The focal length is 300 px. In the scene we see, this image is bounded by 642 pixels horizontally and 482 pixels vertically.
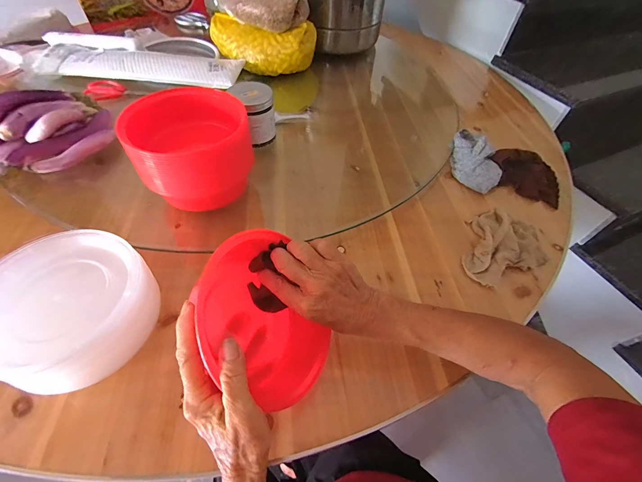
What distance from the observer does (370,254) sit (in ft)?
1.558

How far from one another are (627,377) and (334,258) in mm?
1058

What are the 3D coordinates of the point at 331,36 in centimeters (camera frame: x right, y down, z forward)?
(2.9, -58.9, 84.9)

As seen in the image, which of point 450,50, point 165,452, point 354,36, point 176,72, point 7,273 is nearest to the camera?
point 165,452

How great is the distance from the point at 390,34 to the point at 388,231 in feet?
3.168

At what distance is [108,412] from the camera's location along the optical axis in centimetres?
33.4

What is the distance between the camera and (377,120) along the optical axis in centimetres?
72.6

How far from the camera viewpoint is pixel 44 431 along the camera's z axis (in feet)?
1.052

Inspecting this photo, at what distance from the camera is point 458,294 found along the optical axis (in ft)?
1.428

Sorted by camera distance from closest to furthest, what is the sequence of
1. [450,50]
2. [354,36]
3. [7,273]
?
1. [7,273]
2. [354,36]
3. [450,50]

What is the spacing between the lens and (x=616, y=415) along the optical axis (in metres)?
0.220

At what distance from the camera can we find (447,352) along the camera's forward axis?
0.311 m

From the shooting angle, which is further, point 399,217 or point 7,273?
point 399,217

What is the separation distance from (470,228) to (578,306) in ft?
2.334

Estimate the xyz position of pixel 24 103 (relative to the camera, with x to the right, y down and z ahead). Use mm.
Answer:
(-507, -236, 506)

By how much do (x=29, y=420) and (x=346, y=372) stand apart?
0.358 m

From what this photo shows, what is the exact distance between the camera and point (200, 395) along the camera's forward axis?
0.238 meters

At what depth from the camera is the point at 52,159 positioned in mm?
509

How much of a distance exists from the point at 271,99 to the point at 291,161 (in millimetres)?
121

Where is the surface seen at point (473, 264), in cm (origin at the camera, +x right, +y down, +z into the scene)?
(23.9, 3.6, 46.3)

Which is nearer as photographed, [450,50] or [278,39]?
[278,39]

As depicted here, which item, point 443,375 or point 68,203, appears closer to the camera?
point 443,375

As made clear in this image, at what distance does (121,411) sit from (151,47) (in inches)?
34.97
